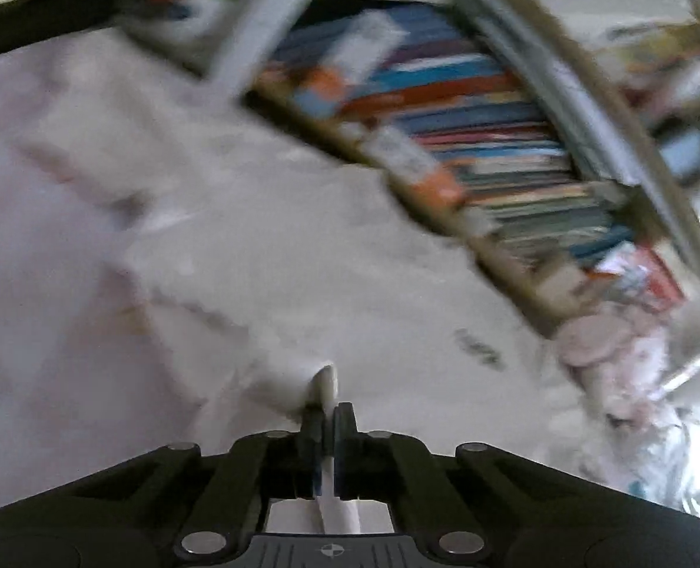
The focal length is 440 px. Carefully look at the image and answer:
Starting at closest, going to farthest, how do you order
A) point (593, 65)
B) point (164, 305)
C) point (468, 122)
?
1. point (164, 305)
2. point (593, 65)
3. point (468, 122)

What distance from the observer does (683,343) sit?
0.686 meters

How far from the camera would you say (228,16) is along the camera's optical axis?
17.23 inches

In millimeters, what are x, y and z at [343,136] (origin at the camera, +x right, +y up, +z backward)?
(-7, 173, -499)

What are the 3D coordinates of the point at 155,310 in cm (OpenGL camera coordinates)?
(-11.4, -1.5, -24.2)

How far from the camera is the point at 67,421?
16.5 cm

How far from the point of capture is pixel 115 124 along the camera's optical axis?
1.064ft

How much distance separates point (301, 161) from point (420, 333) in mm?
224

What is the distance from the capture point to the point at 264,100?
1.558 ft

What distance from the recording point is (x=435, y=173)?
536 mm

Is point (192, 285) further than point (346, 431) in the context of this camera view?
Yes

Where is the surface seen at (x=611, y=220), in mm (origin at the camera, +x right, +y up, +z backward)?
(413, 105, -605)

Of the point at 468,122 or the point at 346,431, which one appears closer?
the point at 346,431

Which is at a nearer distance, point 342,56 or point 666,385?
point 342,56

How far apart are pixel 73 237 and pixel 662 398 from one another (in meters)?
0.947

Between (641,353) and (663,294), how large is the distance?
0.553 feet

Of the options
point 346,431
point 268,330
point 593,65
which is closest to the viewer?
point 346,431

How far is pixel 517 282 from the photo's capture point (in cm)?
61.2

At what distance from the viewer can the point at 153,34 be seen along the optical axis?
0.447 metres

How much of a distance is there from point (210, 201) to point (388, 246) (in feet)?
0.684

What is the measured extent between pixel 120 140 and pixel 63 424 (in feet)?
0.809

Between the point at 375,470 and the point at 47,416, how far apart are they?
0.159m

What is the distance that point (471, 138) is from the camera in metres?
0.538
